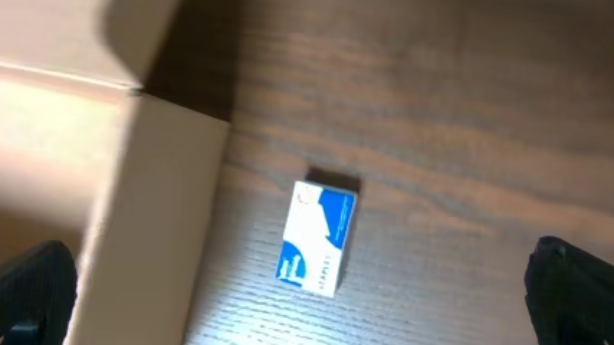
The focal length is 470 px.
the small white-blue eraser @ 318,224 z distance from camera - 23.3 centimeters
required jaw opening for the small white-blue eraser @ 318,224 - 3.0 centimeters
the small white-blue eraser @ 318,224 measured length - 5.2 centimeters
